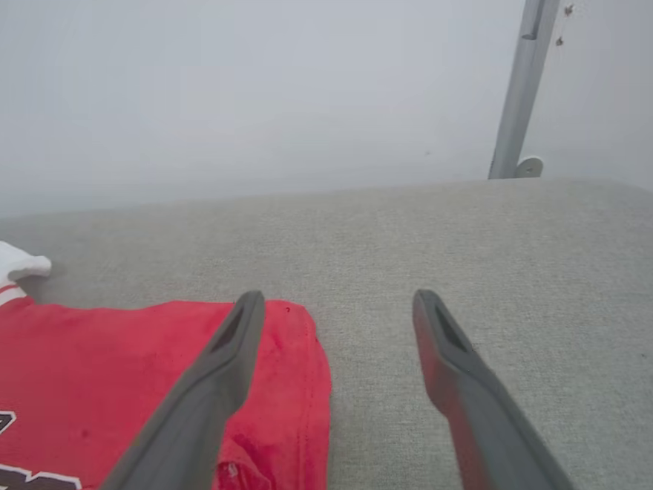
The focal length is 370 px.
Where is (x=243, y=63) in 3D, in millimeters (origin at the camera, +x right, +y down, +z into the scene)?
(-114, -251, 498)

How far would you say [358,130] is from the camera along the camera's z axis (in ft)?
1.840

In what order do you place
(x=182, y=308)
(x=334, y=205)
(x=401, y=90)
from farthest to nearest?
1. (x=401, y=90)
2. (x=334, y=205)
3. (x=182, y=308)

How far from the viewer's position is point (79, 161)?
587 mm

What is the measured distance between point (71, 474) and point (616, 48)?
0.796 metres

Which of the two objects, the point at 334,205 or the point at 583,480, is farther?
the point at 334,205

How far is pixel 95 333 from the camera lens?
284 mm

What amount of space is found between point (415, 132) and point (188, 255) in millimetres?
390

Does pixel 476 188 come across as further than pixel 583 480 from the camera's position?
Yes

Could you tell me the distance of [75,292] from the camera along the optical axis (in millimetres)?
332

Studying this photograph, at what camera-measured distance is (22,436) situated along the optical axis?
23.6 cm

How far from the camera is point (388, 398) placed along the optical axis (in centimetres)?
23.5

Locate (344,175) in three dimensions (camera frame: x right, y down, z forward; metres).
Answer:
(0.031, -0.116, 0.608)

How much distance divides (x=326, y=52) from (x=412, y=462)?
0.482 metres

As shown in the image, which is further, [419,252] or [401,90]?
[401,90]

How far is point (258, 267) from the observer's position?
0.327m

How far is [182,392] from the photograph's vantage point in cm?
7.2

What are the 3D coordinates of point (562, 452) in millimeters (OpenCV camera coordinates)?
(134, 118, 204)

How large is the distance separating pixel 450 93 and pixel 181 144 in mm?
416

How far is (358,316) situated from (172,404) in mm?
218

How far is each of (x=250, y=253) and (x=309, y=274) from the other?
64 mm

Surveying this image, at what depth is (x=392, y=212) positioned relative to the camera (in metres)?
0.370

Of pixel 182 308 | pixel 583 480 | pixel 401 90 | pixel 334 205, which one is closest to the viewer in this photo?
pixel 583 480
